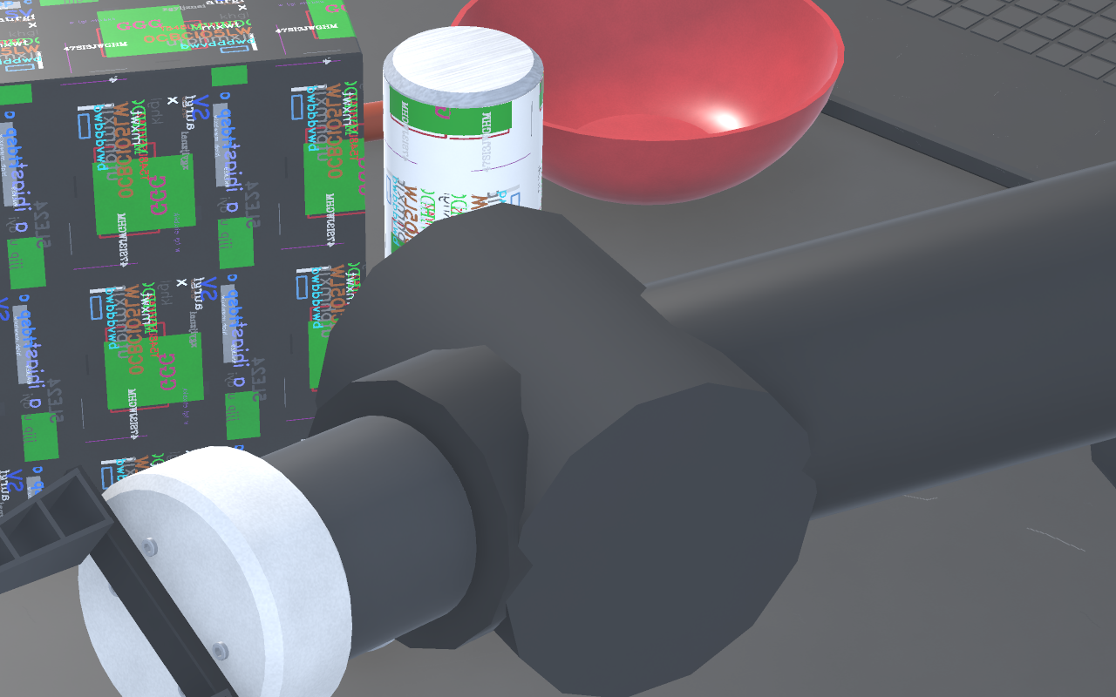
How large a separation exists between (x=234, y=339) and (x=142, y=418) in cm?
4.8

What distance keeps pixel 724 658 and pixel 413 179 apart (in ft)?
0.848

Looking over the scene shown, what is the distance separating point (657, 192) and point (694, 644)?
528 mm

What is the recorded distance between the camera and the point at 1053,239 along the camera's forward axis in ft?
3.340

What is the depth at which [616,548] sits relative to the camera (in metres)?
0.982

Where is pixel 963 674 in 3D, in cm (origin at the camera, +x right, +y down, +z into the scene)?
(15.0, 12.1, 127.9)

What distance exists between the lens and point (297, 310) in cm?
129.4

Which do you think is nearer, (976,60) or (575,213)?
(575,213)

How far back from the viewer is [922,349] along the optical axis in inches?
39.59

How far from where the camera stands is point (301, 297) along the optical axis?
1292 mm

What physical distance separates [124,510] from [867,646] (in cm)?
44.6

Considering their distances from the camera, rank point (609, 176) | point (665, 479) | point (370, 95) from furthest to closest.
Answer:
1. point (370, 95)
2. point (609, 176)
3. point (665, 479)

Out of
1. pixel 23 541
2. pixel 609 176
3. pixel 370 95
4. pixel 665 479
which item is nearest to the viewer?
pixel 23 541

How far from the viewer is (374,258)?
1520 millimetres

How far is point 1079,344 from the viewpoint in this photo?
1012mm

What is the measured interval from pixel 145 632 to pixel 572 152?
621 mm

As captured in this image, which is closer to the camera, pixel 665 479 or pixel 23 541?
pixel 23 541

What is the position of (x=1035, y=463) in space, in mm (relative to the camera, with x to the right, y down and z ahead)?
(193, 46, 1396)

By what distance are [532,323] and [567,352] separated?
0.018m

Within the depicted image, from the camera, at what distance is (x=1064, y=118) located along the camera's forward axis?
161.3 cm

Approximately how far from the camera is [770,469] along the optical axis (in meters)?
1.000

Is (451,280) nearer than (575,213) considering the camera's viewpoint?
Yes

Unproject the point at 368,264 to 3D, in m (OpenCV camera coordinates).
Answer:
(-0.083, -0.037, 1.516)
